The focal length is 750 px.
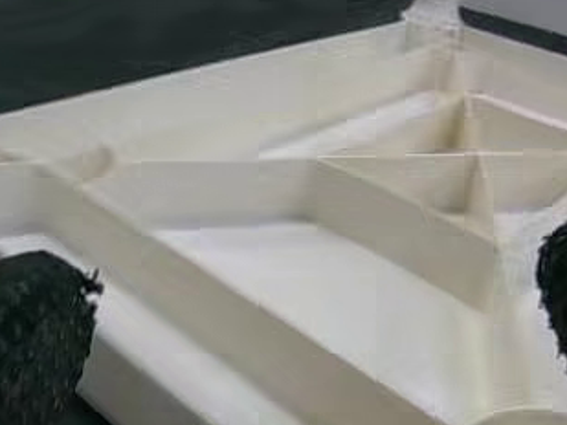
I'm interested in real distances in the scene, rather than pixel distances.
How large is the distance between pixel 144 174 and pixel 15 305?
207 millimetres

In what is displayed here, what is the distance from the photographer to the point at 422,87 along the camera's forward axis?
0.491m

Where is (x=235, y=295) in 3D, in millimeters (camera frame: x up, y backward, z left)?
(-24, -219, 14)

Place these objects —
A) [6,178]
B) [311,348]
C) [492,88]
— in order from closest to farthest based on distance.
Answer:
[311,348] < [6,178] < [492,88]

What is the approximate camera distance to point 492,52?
19.87 inches

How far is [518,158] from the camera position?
0.341m

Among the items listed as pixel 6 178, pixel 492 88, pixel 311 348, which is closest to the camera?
pixel 311 348

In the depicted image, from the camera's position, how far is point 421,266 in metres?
0.288

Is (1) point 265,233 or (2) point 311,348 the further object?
(1) point 265,233

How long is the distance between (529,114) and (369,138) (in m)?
0.122

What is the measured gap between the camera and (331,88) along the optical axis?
1.411 feet

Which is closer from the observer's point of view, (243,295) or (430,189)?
(243,295)

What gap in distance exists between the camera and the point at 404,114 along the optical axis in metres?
0.454

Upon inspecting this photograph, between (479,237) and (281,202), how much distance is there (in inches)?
3.22

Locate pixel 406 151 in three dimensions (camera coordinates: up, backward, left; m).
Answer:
(0.034, -0.409, -0.068)

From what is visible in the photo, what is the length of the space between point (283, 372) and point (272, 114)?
0.204 metres

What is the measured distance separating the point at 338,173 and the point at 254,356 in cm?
10.6

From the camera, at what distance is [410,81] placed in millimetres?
483

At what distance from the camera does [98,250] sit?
10.17 inches

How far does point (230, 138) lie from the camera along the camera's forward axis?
370 mm

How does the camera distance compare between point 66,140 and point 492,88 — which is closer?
point 66,140

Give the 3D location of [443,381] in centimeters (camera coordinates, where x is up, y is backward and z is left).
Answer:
(-5.4, -23.8, -5.1)

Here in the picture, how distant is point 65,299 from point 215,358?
5.55 inches
